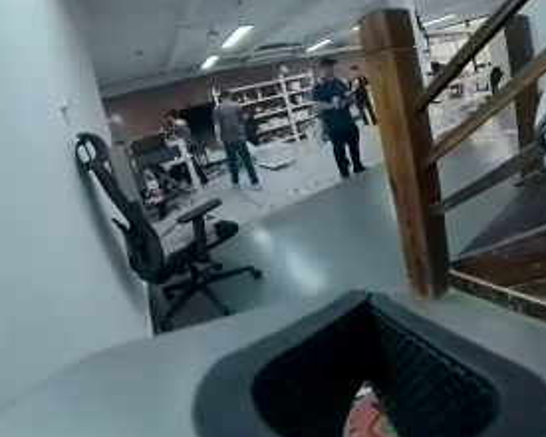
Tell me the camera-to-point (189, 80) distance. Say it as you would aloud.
Five hundred twenty centimetres

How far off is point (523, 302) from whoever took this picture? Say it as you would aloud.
Ninety-seven centimetres

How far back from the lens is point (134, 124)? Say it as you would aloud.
Five hundred twenty-eight centimetres

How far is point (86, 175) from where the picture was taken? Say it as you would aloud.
One hundred fifty-four centimetres

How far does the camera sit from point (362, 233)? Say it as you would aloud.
Two hundred fifteen centimetres

